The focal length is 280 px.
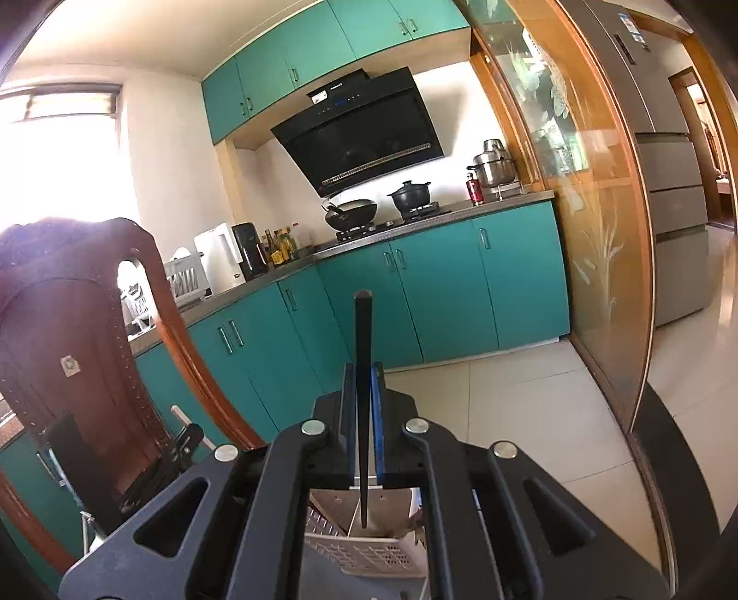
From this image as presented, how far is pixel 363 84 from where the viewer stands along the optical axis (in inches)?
50.42

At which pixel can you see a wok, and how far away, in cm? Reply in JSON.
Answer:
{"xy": [350, 214], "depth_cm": 156.0}

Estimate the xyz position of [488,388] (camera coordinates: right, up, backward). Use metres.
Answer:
(0.599, -0.420, -1.236)

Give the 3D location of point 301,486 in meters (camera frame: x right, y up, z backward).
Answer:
(-0.016, -0.048, -0.061)

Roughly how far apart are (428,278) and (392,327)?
1.119ft

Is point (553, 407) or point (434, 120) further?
point (434, 120)

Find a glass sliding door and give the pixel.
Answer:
[595, 222]

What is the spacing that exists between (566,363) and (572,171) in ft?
2.960

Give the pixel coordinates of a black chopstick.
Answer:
(363, 333)

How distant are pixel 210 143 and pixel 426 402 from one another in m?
2.154

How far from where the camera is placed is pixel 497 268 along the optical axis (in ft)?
4.246

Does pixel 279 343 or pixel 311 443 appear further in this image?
pixel 279 343

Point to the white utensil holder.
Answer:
(369, 551)

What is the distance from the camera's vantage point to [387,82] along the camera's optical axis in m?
1.241

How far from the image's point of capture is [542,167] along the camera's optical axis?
115.9 centimetres

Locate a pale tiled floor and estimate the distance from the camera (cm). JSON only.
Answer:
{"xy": [530, 416], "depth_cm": 95.8}

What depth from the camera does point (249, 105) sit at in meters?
1.432

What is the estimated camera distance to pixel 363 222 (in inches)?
63.94

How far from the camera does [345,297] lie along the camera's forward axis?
1.583 metres

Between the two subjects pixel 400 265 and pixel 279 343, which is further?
pixel 400 265

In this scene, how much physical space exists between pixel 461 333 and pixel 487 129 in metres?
1.340

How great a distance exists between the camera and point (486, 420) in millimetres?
1046
